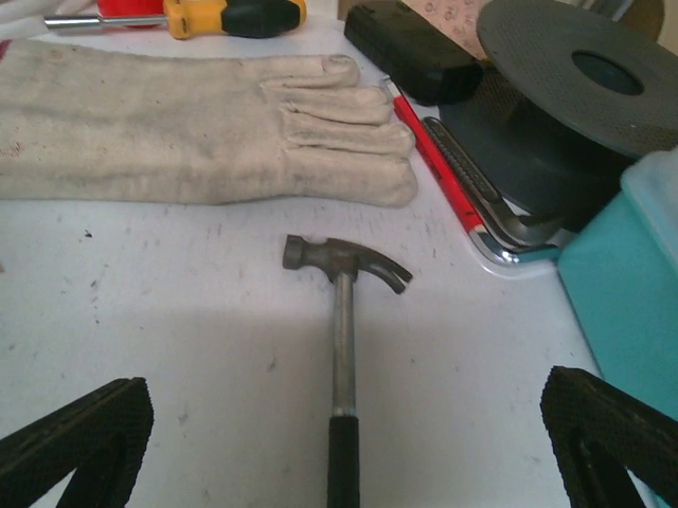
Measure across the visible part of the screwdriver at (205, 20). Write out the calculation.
True span ≈ 18.0 cm
Endpoints: (45, 20), (304, 20)
Span in the image = 304 − 45 = 259 px
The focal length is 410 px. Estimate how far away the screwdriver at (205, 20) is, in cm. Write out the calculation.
Distance from the camera = focal length × true span ÷ span in the image = 410 × 18.0 ÷ 259 = 28.5 cm
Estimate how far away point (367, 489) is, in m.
0.160
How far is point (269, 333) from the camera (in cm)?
18.8
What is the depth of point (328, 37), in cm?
35.5
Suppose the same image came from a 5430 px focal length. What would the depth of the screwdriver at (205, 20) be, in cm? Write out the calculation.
Distance from the camera = focal length × true span ÷ span in the image = 5430 × 18.0 ÷ 259 = 377.4 cm
